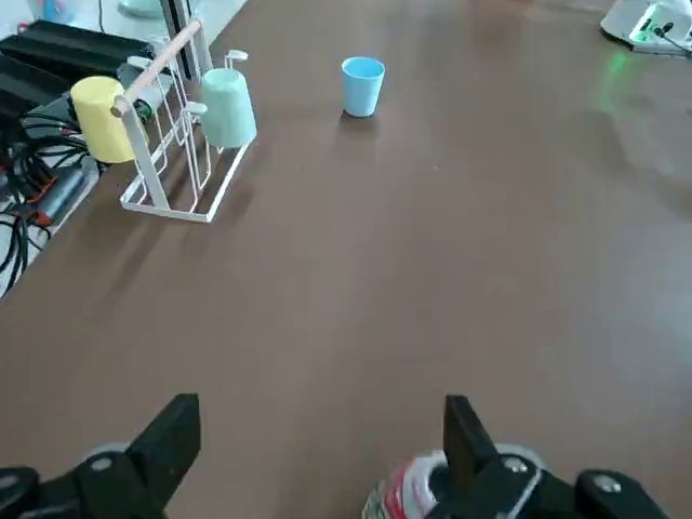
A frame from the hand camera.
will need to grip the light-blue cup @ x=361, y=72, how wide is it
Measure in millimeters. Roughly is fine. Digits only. 67
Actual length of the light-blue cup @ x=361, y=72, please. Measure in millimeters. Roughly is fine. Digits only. 106
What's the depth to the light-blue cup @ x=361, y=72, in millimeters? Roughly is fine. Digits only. 774
